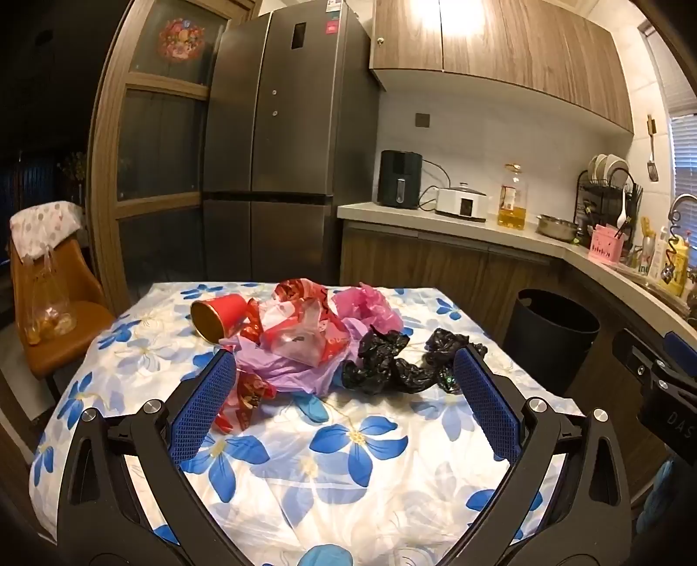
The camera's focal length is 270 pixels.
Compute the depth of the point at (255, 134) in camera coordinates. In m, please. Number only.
0.968
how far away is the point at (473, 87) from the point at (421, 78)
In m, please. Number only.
0.285
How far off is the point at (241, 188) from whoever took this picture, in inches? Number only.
42.2
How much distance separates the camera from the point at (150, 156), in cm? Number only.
88.4
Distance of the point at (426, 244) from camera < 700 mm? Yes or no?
No.
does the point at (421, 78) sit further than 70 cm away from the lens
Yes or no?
Yes.
